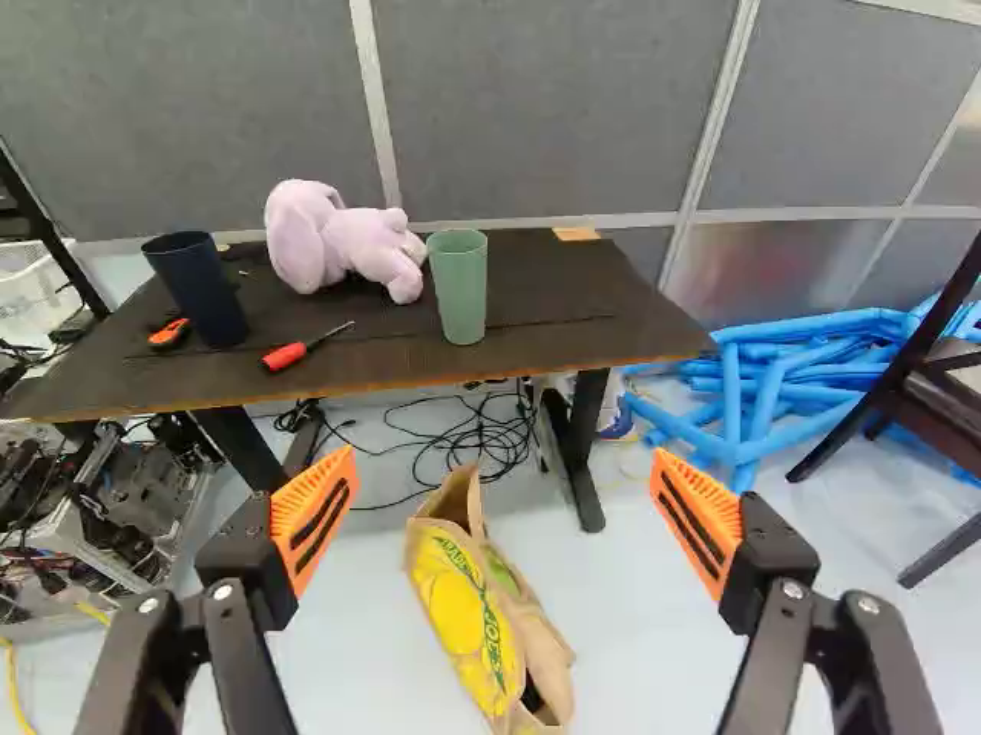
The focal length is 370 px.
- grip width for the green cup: 2.8 inches
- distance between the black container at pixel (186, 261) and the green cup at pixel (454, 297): 14.4 inches
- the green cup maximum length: 6.7 inches
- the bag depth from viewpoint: 24.8 inches
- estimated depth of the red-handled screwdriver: 21.9 inches
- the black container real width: 3.1 inches
